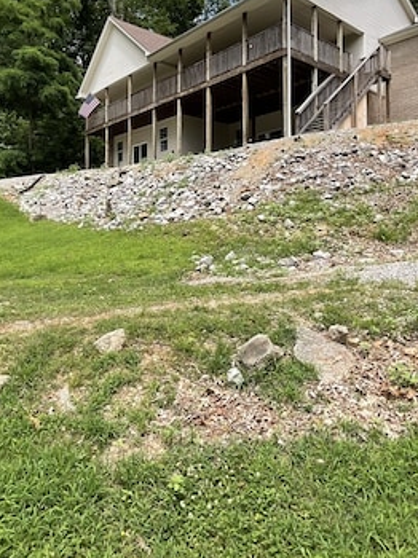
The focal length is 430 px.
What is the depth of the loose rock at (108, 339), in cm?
377.4
